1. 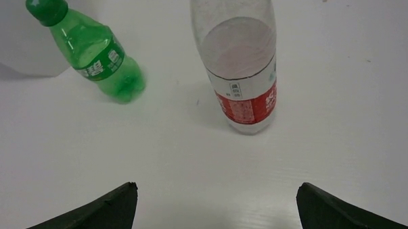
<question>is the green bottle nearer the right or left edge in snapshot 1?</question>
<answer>Left</answer>
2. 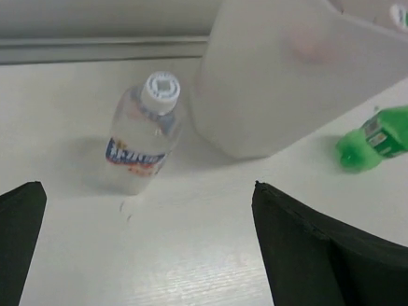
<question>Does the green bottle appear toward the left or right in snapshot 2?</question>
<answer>Right</answer>
